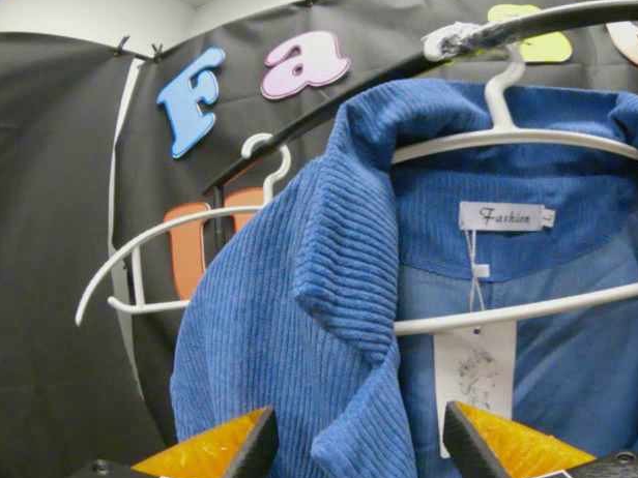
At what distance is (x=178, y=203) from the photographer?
29.96 inches

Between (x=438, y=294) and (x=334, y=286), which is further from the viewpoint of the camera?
(x=438, y=294)

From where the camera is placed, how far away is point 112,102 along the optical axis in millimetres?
779

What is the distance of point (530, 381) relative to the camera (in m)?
0.137

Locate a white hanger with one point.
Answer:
(528, 137)

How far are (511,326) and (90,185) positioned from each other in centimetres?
94.5

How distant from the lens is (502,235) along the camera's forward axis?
147 mm

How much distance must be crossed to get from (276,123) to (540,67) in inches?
22.89

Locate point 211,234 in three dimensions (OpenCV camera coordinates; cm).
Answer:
(-24.0, -1.5, 71.3)

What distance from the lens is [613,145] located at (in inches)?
4.38

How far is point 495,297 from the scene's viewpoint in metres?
0.145

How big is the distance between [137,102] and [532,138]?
3.500 ft

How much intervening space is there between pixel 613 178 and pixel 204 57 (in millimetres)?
984

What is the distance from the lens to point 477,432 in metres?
0.088

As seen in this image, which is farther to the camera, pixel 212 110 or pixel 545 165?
pixel 212 110

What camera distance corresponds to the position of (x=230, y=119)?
28.61 inches

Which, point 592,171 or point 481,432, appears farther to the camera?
point 592,171

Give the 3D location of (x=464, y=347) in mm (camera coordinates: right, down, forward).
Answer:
(70, 60, 142)
